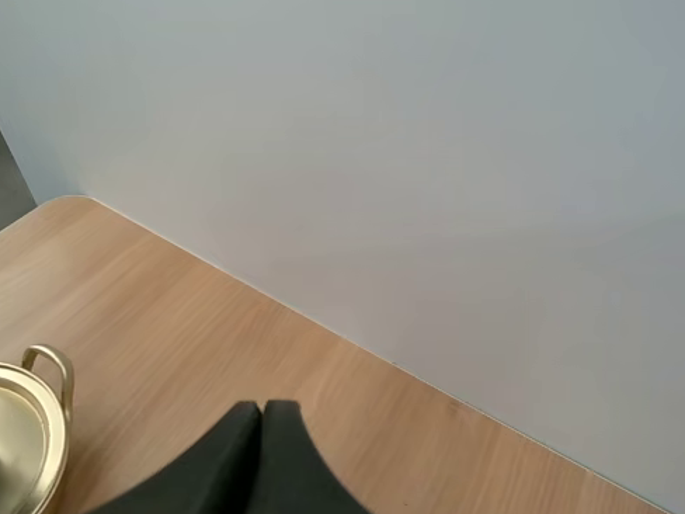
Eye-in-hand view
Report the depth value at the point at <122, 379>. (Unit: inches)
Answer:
The camera is 20.6 in from the point at <122, 379>.
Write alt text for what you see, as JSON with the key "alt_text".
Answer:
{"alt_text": "A wood-grain tabletop against a plain pale wall, with part of a gold-coloured pot at the left edge and dark gripper fingers at the bottom."}
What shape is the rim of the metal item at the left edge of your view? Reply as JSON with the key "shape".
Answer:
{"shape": "round"}
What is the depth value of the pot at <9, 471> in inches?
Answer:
Estimated at 15.2 in.
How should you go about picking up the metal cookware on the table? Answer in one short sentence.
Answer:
Move so that all of it is in view, then grip it firmly by its handles and keep it level.
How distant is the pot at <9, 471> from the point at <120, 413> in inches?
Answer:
Just about 4.7 in.
